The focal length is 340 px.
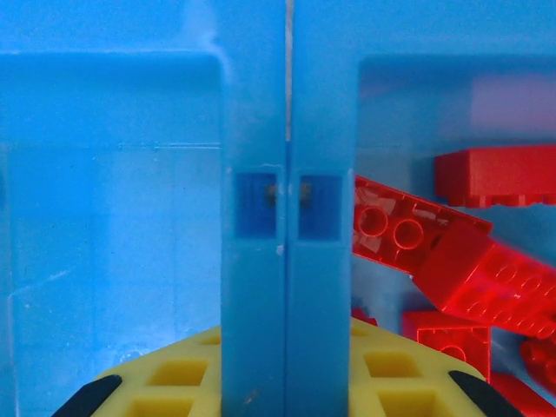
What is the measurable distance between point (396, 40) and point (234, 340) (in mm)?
55

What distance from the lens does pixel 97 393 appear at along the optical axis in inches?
2.27

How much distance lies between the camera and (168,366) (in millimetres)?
69

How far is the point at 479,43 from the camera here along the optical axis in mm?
54

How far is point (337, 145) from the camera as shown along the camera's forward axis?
5.4cm

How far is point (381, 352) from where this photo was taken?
0.070 metres

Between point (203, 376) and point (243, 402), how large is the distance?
0.042 ft

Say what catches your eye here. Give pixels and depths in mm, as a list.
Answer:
- bin divider [287,218]: 54 mm

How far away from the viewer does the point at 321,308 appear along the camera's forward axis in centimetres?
5.5

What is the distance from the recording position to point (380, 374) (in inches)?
2.77

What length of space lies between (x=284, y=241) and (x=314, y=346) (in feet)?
0.060

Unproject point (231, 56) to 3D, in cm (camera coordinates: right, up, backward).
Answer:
(-0.7, 2.4, -5.3)

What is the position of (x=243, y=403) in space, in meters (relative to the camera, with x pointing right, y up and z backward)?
(-0.006, -0.032, -0.056)

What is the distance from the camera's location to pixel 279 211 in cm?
5.4

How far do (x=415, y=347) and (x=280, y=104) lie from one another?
0.190 feet
